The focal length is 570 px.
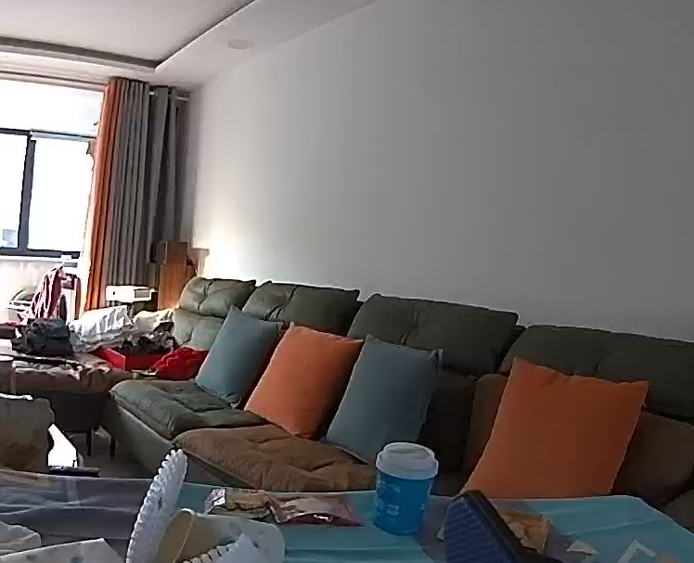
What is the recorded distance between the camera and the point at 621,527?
55.2 cm

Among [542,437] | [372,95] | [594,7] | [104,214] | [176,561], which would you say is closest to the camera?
[176,561]

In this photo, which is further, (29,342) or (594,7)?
(29,342)

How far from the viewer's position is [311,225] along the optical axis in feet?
9.582

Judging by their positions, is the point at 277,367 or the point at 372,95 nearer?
the point at 277,367

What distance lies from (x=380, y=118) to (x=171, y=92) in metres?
2.207

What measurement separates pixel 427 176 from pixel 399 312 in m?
0.598

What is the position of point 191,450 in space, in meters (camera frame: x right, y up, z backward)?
(-0.502, -0.556, -1.767)

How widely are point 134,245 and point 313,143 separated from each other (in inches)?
66.56

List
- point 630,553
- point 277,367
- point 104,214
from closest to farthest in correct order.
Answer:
point 630,553 → point 277,367 → point 104,214

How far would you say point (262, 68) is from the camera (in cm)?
345.1

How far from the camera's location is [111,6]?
110.96 inches

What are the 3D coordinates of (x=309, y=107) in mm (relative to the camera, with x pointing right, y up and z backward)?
(-175, 961, -3048)

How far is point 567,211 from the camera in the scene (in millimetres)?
1832

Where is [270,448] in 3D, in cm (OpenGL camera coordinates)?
(-23.2, -52.3, -172.7)

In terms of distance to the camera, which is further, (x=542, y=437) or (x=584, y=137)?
(x=584, y=137)

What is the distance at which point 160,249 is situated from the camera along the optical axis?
3931 mm

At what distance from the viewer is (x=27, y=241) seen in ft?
15.021

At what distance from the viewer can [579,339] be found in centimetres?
162.3

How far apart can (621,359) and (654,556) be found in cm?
109.9

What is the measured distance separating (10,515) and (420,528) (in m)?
0.388

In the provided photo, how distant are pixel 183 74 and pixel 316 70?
1.367 metres

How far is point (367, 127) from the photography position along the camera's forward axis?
266.4cm
